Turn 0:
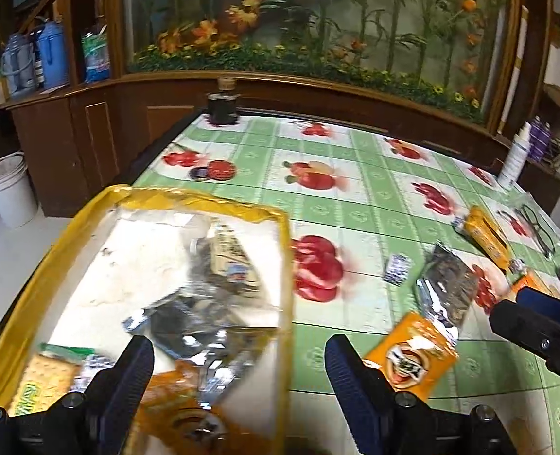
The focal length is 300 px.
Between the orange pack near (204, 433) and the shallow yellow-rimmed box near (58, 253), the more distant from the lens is the shallow yellow-rimmed box.
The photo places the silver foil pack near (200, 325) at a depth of 18.2 cm.
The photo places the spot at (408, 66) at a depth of 114.3 cm.
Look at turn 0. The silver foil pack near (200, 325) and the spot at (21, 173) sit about 175.2 cm from each other.
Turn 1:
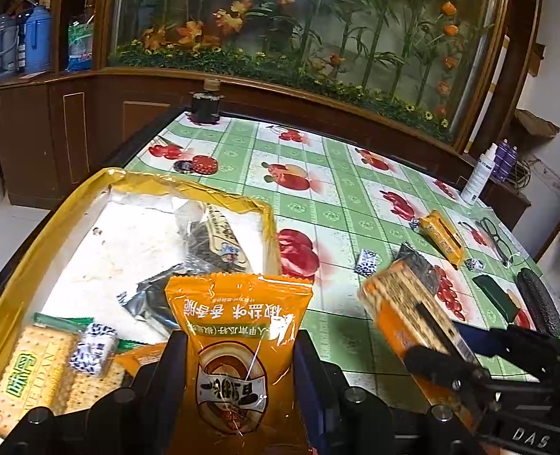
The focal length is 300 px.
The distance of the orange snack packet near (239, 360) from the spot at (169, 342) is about 2.7 cm.
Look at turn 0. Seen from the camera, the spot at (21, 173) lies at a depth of 119.5 cm.
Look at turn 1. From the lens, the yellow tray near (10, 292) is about 13.4 cm away.
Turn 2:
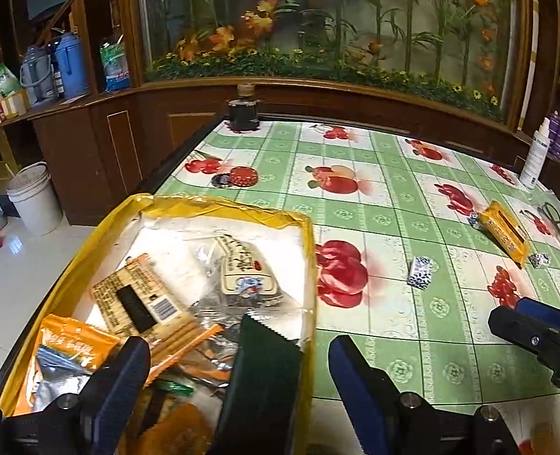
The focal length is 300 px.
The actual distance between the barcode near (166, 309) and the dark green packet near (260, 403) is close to 8.7 cm.
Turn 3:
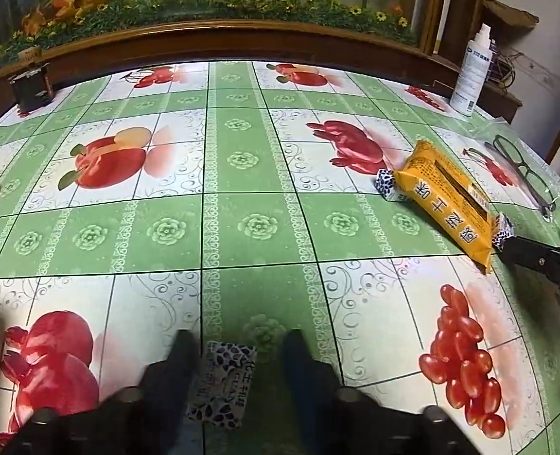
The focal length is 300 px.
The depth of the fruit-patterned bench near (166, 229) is 16.3 cm.
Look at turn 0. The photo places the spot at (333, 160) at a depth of 48.5 cm.
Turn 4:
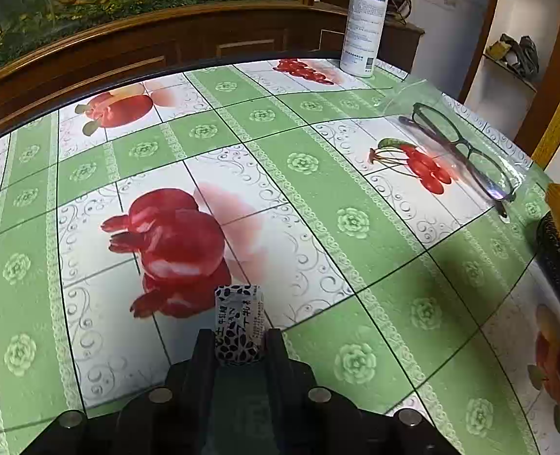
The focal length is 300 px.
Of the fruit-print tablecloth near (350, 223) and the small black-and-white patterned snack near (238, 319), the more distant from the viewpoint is the fruit-print tablecloth.
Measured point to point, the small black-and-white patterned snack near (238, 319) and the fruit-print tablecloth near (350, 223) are 9.4 cm apart.
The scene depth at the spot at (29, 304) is 11.6 cm.
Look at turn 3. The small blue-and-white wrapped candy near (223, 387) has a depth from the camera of 9.5 cm.
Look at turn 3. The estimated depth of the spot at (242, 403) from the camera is 9.2 cm.
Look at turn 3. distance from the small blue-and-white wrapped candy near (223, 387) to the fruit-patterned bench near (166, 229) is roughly 9.9 cm
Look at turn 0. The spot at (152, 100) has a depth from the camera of 117.5 cm.
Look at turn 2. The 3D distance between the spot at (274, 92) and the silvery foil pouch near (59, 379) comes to 124.0 cm.
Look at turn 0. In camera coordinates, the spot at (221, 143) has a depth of 48.8 cm.
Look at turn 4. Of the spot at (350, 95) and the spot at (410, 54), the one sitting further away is the spot at (410, 54).
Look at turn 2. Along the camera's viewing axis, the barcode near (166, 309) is 18.2 cm out.
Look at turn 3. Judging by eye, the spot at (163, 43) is 82.6 cm from the camera.
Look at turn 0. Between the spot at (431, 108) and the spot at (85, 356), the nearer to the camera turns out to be the spot at (85, 356).
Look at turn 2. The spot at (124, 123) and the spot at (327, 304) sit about 135.6 cm from each other.
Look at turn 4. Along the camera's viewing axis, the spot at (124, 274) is 13.7 cm out.
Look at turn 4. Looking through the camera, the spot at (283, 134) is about 22.8 cm away.
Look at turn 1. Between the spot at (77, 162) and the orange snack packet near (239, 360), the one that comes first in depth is the orange snack packet near (239, 360).
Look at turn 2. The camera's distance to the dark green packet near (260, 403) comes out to 14.8 cm.
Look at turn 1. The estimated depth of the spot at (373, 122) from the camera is 127.5 cm.
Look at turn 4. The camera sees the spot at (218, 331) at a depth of 11.2 cm.
